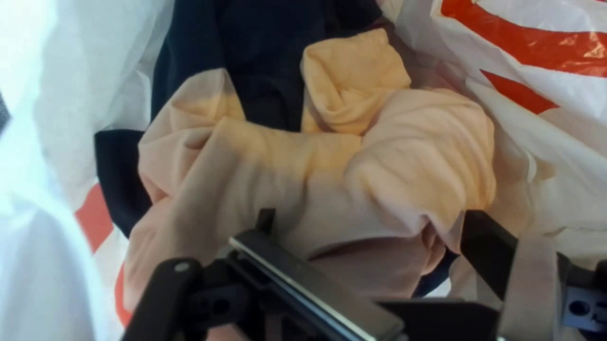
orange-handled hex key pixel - orange-handled hex key not found
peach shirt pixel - <284, 189>
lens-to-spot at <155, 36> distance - 8.8 inches
